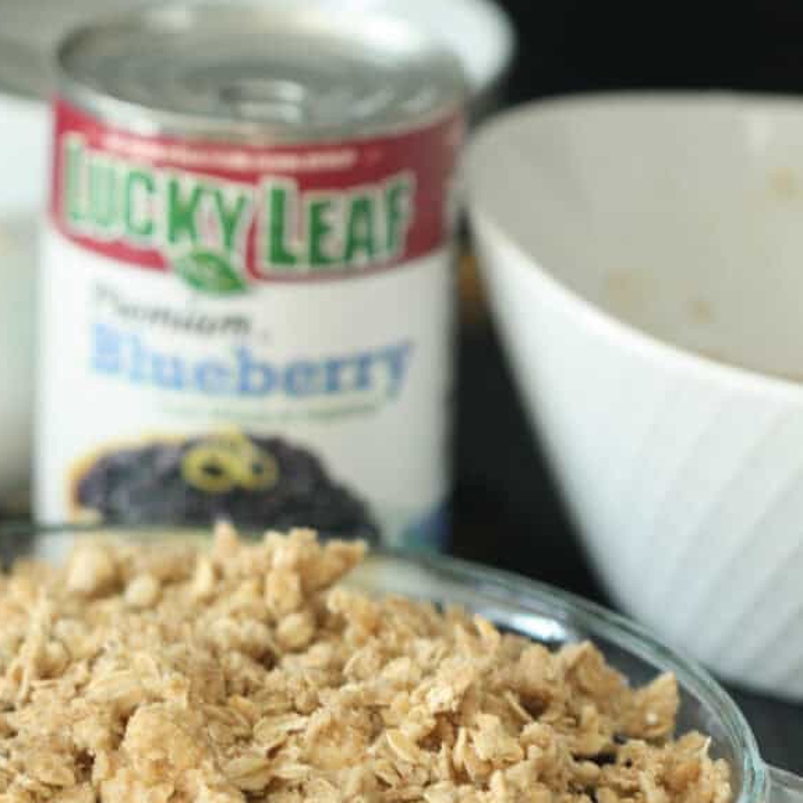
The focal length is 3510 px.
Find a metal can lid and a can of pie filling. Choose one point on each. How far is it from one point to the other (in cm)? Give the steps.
Metal can lid: pixel (261, 71), depth: about 73.6 cm
Can of pie filling: pixel (250, 275), depth: about 71.1 cm
Offset in the image plane: about 4.4 cm
Depth offset = 73.6 - 71.1 = 2.5 cm
Distance = sqrt(offset in the image plane^2 + depth offset^2) = sqrt(4.4^2 + 2.5^2) = 5.1 cm
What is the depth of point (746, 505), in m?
0.696
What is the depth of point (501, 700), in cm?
60.9
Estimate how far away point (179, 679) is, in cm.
60.2
